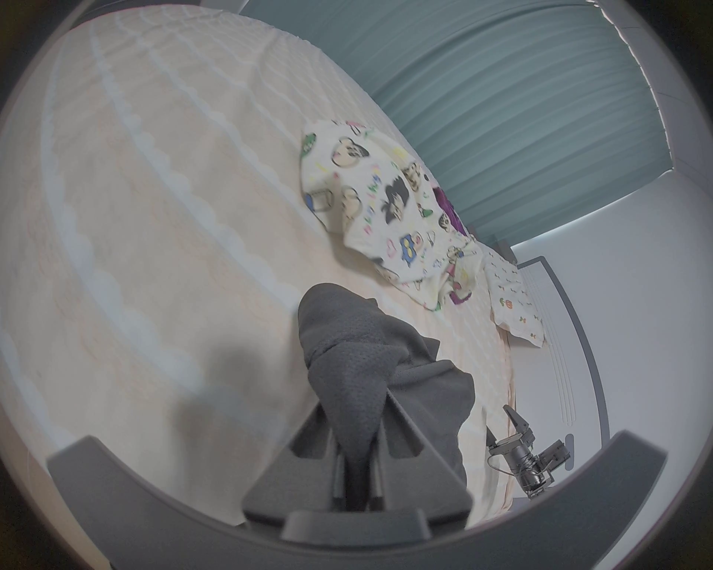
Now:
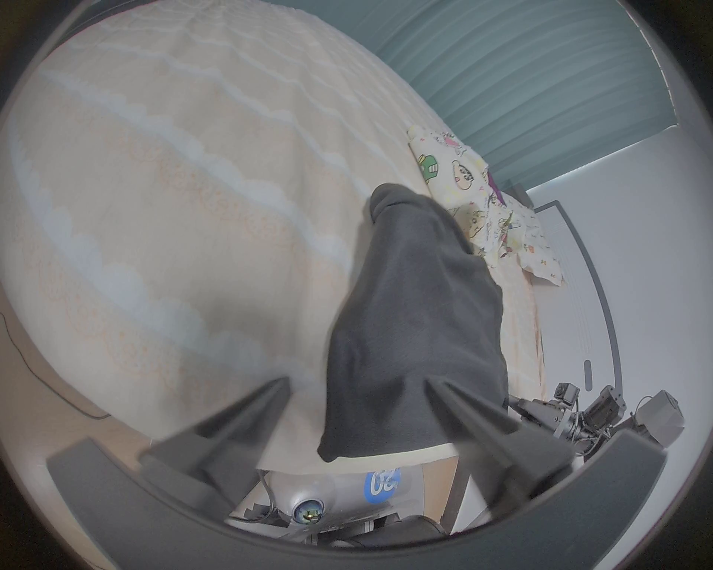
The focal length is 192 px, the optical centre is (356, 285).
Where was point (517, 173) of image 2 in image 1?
[502, 228]
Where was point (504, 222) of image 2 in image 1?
[455, 252]
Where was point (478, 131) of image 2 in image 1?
[465, 182]
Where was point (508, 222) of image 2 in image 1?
[461, 250]
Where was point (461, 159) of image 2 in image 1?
[360, 139]
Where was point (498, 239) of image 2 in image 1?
[442, 271]
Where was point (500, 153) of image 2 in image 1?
[486, 206]
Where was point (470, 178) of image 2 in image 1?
[362, 156]
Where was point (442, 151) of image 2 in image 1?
[333, 130]
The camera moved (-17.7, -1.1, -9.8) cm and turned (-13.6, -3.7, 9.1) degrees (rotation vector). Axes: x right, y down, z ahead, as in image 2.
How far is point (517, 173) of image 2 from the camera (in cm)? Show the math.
Match in image 1: (502, 228)
Lens distortion: too large to triangulate
Depth by eye ≈ 121.3 cm
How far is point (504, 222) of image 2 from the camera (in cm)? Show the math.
Match in image 1: (455, 252)
Lens distortion: too large to triangulate
Depth by eye ≈ 38.1 cm
